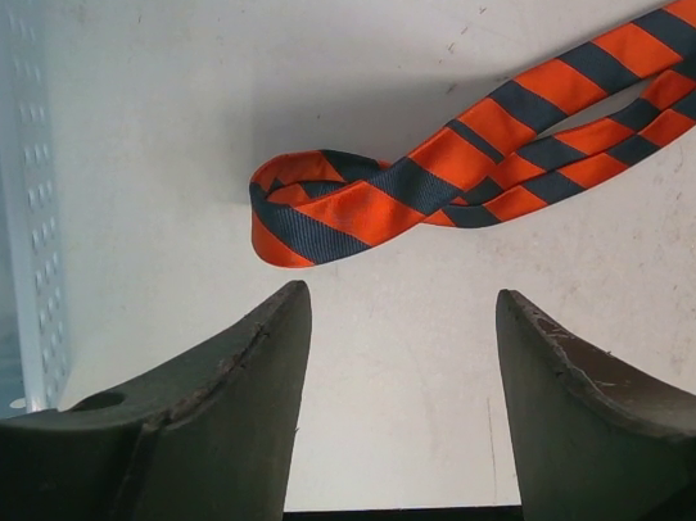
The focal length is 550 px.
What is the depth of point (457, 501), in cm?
34.5
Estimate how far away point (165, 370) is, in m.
0.089
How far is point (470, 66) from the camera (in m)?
0.297
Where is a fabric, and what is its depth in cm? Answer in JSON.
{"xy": [337, 200], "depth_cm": 21.8}
